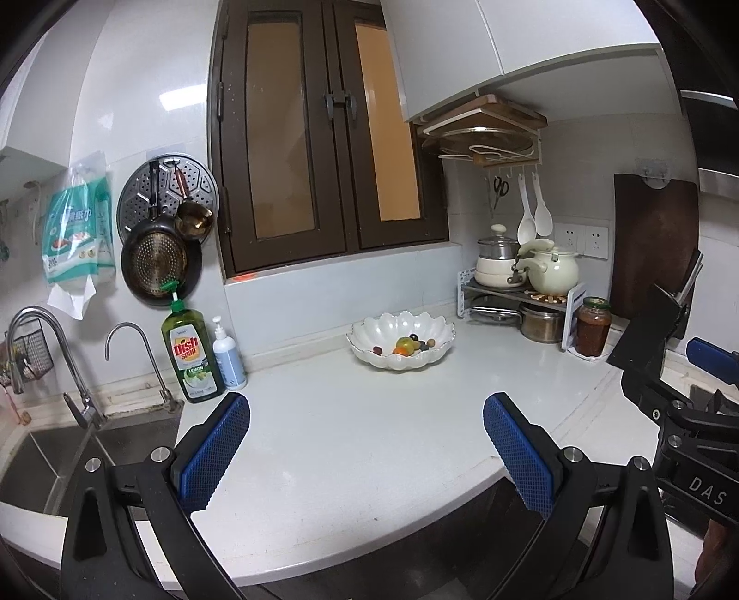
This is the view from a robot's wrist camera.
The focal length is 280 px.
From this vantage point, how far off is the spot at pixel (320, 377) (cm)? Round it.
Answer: Approximately 69 cm.
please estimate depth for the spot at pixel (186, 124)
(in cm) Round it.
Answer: It's 50 cm away.
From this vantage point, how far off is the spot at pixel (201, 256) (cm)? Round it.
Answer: 62 cm from the camera.
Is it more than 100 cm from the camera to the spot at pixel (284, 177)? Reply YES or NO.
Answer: NO
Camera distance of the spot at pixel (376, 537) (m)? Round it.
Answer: It's roughly 0.28 m from the lens.
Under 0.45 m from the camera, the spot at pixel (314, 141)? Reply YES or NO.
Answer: NO
